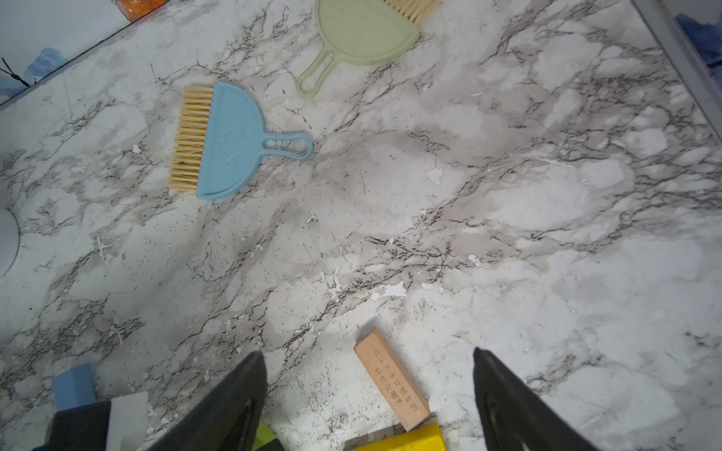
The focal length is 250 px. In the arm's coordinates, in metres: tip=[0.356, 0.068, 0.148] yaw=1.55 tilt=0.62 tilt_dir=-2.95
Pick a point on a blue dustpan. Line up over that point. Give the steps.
Blue dustpan: at (237, 136)
Where the gripper would land: (387, 305)
Error right in the image ~ -0.158 m
Error up in the image ~ 0.160 m
Image right, in the arm's axes = (cos(yaw), sin(yaw)) = (cos(1.55), sin(1.55)) = (0.021, 1.000)
Image up, in the arm's axes = (-sin(yaw), cos(yaw)) = (-1.000, 0.021)
Move = error right * image right + error up * image up = -0.158 * (0.021, 1.000) + 0.160 * (-1.000, 0.021) = (-0.163, -0.155) m
New position = tip + move = (0.356, 0.068) + (-0.163, -0.155) = (0.193, -0.087) m
Length of the move = sqrt((-0.163)**2 + (-0.155)**2) = 0.225 m
Already lined up (within 0.02 m)? 0.225 >= 0.02, so no
